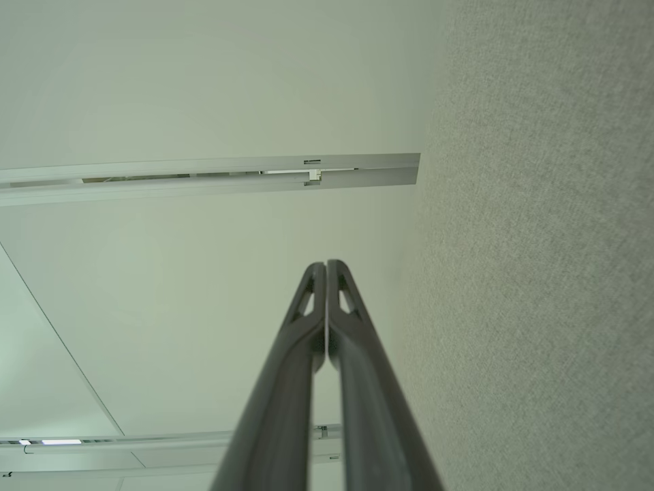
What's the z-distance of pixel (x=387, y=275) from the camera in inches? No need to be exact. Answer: approximately 36 inches
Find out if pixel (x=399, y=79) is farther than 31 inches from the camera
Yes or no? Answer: no
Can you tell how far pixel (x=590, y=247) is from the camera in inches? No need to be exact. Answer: approximately 6 inches
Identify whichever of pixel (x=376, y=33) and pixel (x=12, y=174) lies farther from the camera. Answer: pixel (x=12, y=174)
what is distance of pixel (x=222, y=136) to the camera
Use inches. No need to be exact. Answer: approximately 26 inches
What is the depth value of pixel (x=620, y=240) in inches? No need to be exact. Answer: approximately 5 inches
